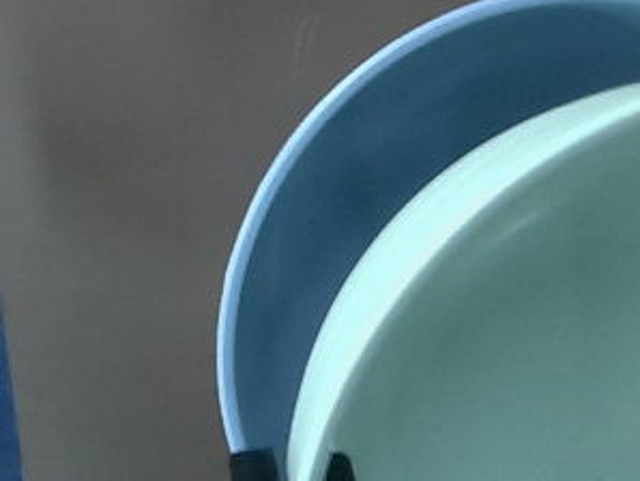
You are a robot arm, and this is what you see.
Query: The point at (437, 230) is how far from the camera?
Result: 0.153 m
Query: The point at (449, 372) and the point at (41, 121): which is further from the camera?
Result: The point at (41, 121)
Query: please estimate depth for the point at (434, 258)
Result: 0.147 m
